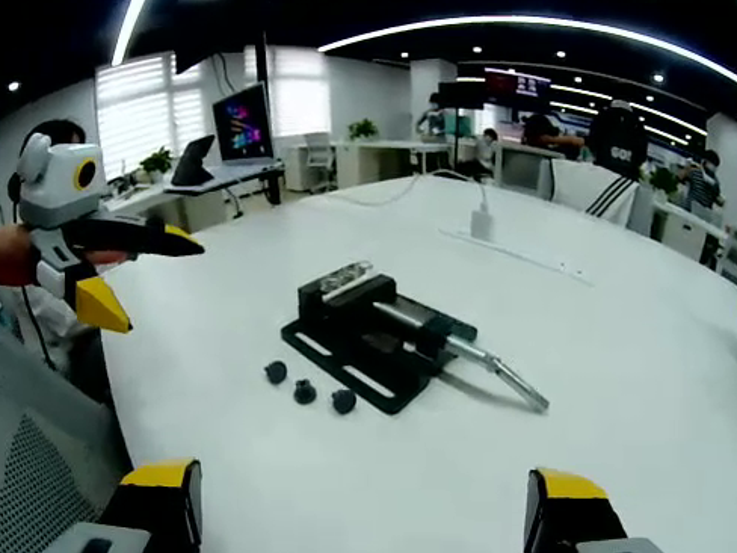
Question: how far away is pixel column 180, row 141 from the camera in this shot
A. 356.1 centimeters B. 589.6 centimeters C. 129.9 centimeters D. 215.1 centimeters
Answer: A

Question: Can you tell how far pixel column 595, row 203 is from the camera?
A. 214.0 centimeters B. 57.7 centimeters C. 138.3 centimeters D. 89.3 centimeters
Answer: D

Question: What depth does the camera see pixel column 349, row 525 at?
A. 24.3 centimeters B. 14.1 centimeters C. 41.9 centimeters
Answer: B

